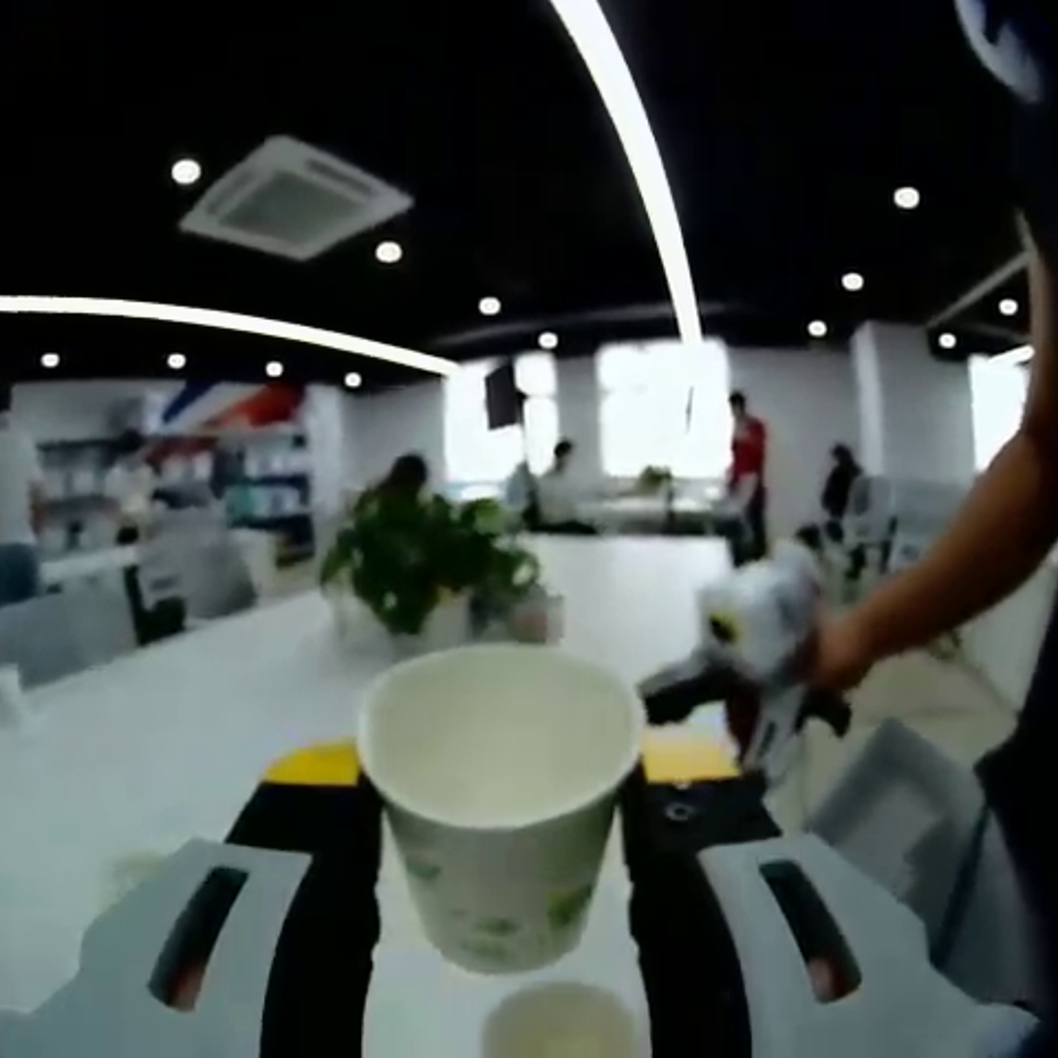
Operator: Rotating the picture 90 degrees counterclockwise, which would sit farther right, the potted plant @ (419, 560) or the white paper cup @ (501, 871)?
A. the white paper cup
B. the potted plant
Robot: A
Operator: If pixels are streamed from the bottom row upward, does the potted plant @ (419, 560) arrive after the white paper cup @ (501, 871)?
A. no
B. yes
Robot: B
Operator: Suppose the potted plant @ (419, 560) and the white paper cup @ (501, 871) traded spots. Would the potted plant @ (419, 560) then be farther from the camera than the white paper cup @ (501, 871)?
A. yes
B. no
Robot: B
